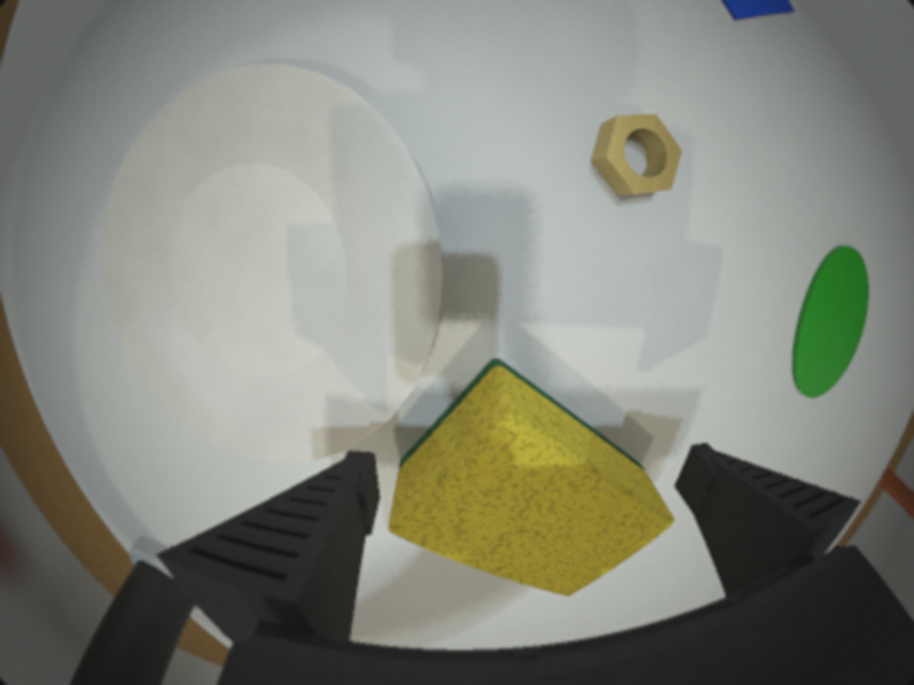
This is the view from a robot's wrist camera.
> The nut at (654, 150): offset from the fingertips, in the hand frame? A rough figure will do.
right 4 centimetres, up 10 centimetres, forward 4 centimetres
> Right or left: which way to slide the gripper toward the coaster at (830, 321)?
right
> Before approaching the sponge at (523, 489), how far must I move horizontally and vertically to be lined up? A rough figure will do.
left 0 centimetres, down 1 centimetre
> The point at (395, 150): how do the jaws need to move on all three axes to get there? A rough figure will do.
left 4 centimetres, up 9 centimetres, forward 2 centimetres
